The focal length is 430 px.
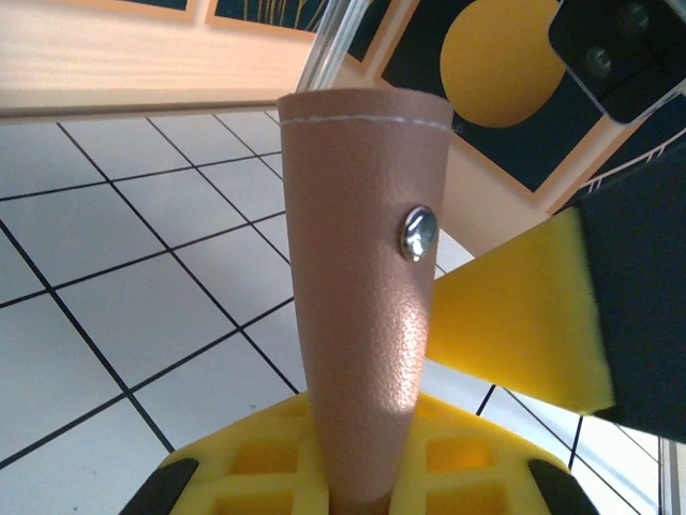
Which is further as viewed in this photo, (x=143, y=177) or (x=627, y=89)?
(x=143, y=177)

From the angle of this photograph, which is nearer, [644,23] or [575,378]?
[575,378]

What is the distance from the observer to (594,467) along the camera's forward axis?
43.1 centimetres

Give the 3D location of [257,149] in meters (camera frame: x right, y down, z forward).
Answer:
(-0.112, -0.149, 0.572)

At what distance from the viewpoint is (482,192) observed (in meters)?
0.66

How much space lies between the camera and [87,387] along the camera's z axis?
27.2 cm

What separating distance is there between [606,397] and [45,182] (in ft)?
1.44

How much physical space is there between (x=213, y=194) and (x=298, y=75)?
1.212 ft

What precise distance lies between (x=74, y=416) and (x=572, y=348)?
288 millimetres

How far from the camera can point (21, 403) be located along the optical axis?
250 millimetres

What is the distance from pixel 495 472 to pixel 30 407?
0.943ft

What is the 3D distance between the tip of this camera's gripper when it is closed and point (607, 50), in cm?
12.5

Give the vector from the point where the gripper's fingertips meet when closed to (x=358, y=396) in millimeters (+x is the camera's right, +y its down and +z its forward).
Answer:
(1, -17, -42)

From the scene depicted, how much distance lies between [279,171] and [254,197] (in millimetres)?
82

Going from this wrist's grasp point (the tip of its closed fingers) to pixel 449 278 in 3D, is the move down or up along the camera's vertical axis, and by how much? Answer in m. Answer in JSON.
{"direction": "up", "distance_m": 0.030}

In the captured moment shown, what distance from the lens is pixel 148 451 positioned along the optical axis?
0.26 meters

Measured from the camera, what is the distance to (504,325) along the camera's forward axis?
3.03 inches

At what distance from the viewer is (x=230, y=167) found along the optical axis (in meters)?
0.52

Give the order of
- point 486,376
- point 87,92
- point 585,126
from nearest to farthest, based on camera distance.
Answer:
1. point 486,376
2. point 87,92
3. point 585,126

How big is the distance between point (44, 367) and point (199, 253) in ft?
0.52

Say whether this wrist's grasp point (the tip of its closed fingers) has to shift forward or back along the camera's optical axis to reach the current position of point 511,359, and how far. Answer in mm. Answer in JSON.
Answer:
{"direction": "back", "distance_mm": 17}

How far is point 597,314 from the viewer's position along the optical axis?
67 millimetres

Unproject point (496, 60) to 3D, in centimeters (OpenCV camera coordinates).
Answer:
(22.1, -28.2, 59.6)

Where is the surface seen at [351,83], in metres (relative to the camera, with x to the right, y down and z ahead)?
(0.017, -0.304, 0.728)

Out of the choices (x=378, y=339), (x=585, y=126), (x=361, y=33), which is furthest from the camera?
(x=361, y=33)

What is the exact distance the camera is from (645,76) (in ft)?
0.39

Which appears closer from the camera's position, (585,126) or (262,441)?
(262,441)
